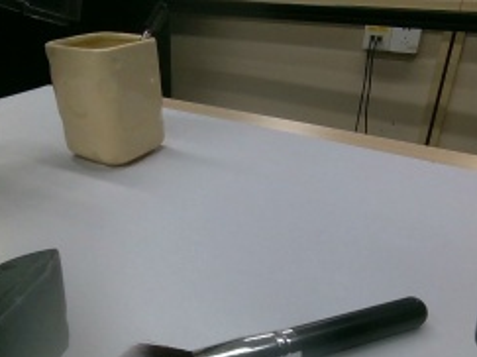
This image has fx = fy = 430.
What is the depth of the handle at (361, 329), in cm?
22.2
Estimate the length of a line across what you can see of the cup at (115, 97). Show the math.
True size ≈ 9.7 cm
Edge pixels: (57, 105), (160, 91)
Apparent size = √((160 − 57)² + (105 − 91)²) = 104 px
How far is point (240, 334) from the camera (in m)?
0.230
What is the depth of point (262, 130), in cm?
49.7
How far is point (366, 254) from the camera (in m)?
0.291
